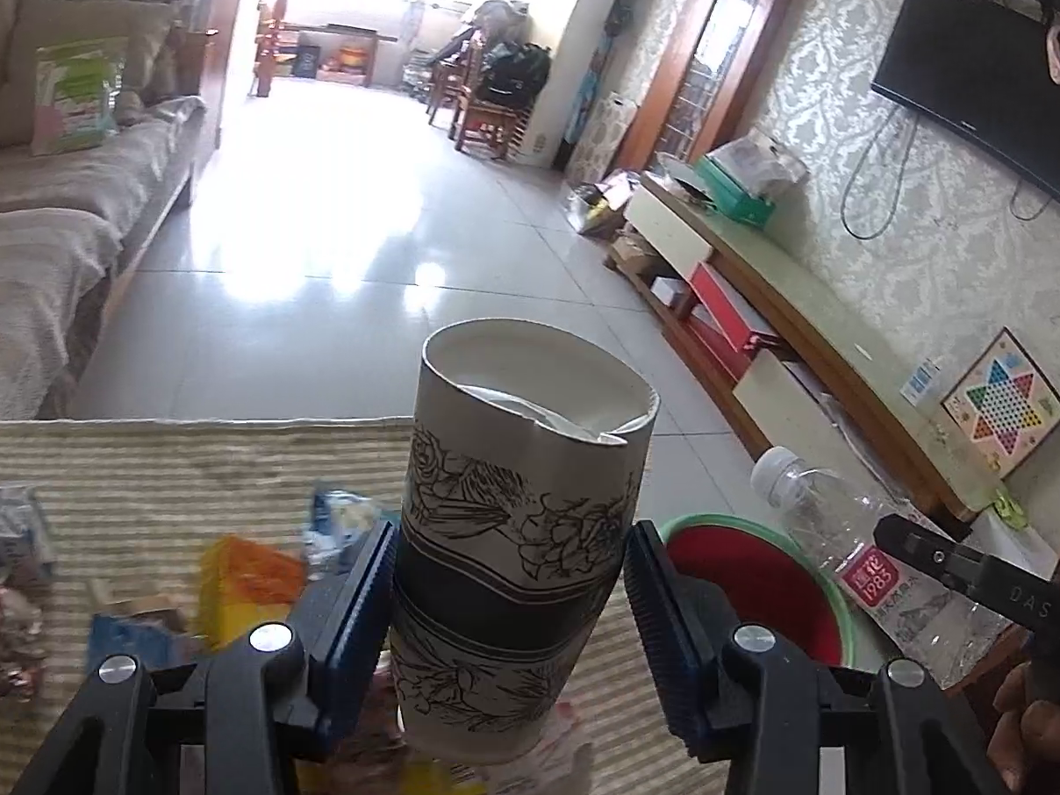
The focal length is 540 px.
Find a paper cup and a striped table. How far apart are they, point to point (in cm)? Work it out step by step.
Paper cup: pixel (523, 515), depth ≈ 8.7 cm
Striped table: pixel (146, 462), depth ≈ 31.3 cm
Gap across the image ≈ 26.0 cm
Depth gap = 31.3 − 8.7 = 22.6 cm
Total distance = √(gap across the image² + depth gap²) = √(26.0² + 22.6²) = 34.4 cm
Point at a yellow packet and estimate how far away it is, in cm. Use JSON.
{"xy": [247, 585], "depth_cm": 23.5}
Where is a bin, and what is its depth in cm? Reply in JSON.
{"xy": [760, 585], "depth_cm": 51.6}
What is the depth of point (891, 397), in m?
1.015
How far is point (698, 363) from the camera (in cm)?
155.0
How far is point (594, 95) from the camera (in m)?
2.709
